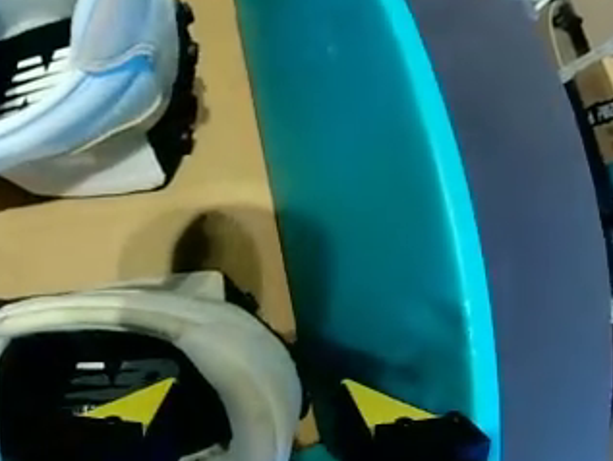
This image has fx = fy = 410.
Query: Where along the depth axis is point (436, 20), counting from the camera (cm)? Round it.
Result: roughly 29 cm
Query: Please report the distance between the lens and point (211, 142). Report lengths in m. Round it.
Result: roughly 0.21 m
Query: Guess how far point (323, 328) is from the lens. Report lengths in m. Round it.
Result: roughly 0.18 m
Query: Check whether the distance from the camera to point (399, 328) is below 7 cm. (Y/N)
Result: N
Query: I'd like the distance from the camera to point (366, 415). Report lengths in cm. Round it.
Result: roughly 9 cm
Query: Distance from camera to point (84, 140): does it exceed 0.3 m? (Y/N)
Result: N
